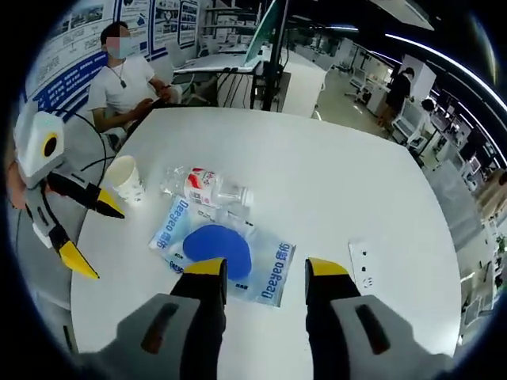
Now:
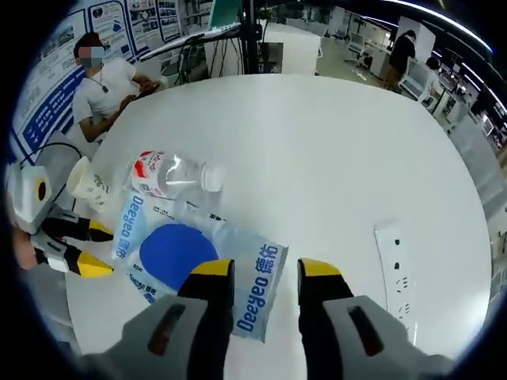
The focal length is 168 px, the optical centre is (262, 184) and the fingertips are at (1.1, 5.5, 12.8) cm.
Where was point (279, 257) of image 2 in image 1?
[290, 251]
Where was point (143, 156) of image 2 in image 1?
[196, 171]
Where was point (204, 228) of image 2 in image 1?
[240, 230]
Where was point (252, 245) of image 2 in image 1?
[273, 243]
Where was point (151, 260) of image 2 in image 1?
[194, 251]
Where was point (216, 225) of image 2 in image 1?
[249, 229]
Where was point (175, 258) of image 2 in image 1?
[217, 250]
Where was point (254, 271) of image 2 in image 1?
[274, 258]
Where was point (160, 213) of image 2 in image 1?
[203, 216]
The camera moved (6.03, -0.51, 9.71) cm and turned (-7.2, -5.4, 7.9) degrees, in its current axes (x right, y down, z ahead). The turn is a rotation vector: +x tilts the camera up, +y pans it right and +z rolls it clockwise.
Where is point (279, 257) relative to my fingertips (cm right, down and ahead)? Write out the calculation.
In image 1: (290, 251)
Lens distortion: too large to triangulate
Estimated depth ≈ 14.2 cm
Right of the camera ≈ 1.6 cm
Down from the camera ≈ 6.6 cm
Offset = (right, down, depth) − fingertips = (1.6, 6.6, 14.2) − (1.1, 5.5, 12.8) = (0.5, 1.1, 1.4) cm
Between the fingers? maybe
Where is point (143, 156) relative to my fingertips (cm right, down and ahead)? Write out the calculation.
In image 1: (196, 171)
Lens distortion: too large to triangulate
Estimated depth ≈ 17.1 cm
Right of the camera ≈ -15.0 cm
Down from the camera ≈ -3.6 cm
Offset = (right, down, depth) − fingertips = (-15.0, -3.6, 17.1) − (1.1, 5.5, 12.8) = (-16.1, -9.1, 4.3) cm
Between the fingers? no
